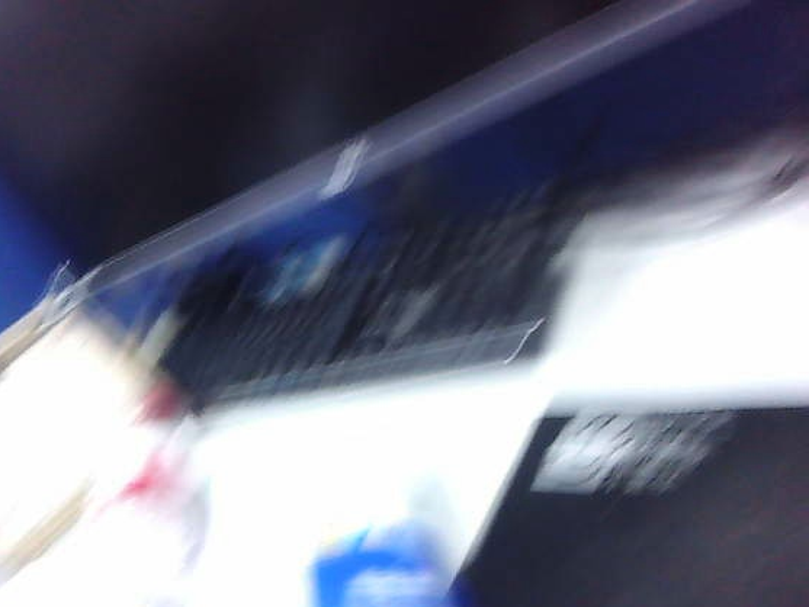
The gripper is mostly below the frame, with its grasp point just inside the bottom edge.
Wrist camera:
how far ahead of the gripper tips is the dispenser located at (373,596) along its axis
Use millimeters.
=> About 103 mm along the axis.
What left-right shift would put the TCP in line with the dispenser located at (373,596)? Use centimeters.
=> Around 1.5 cm to the right.
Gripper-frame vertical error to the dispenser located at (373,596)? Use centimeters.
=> Move the gripper 13.0 cm down.
